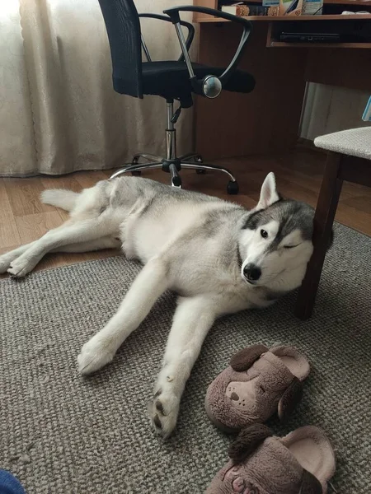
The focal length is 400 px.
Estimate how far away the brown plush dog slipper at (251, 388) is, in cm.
108.5
